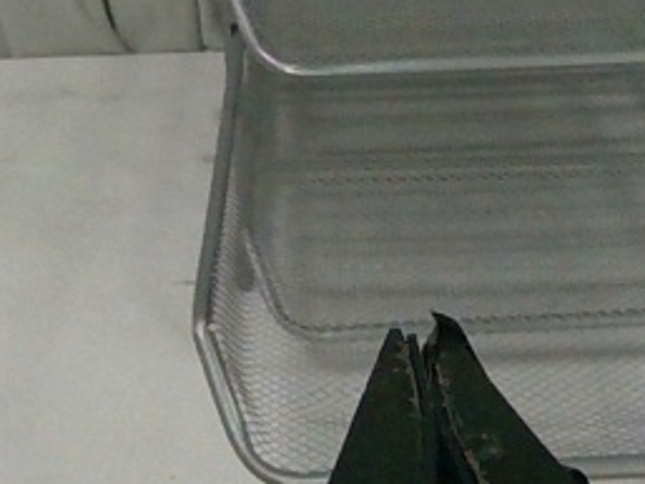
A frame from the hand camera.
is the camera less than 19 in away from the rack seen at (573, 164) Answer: nope
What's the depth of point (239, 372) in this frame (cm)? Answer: 32.3
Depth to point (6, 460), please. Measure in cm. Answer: 44.6
